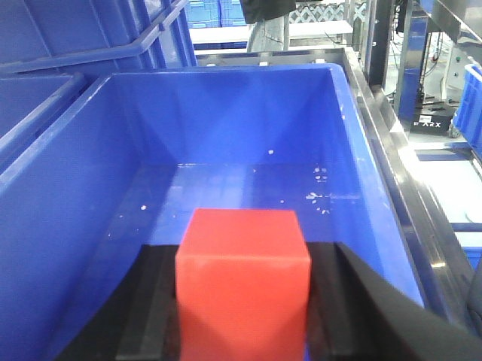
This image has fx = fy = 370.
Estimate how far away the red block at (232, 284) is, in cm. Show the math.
Actual span ≈ 3.4 cm
Endpoints: (175, 284), (309, 284)
Span in pixels = 309 - 175 = 134 px
Depth = focal length · actual span / span in pixels = 370 · 3.4 / 134 = 9.4 cm
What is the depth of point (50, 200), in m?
0.405
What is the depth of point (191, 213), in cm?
52.7
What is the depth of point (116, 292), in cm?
9.0
